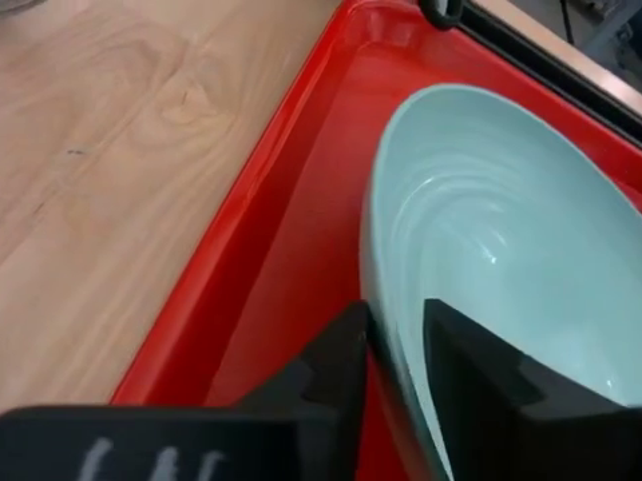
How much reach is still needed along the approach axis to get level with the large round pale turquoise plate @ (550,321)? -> 2.5 in
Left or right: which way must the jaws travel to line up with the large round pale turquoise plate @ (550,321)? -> right
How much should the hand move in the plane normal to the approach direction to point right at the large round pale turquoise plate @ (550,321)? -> 2.9 in right, 1.6 in down
